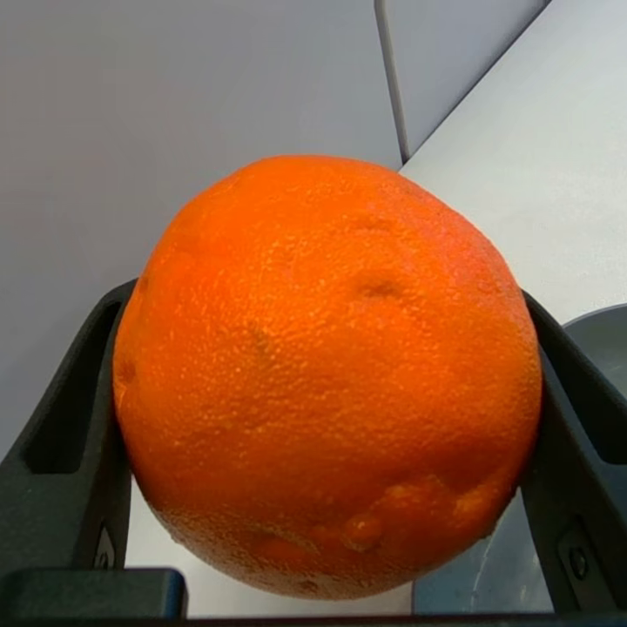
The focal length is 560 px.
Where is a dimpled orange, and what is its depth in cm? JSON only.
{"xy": [325, 374], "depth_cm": 6.9}
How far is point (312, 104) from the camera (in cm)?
20.8
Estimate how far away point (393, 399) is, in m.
0.07
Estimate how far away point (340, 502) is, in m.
0.07
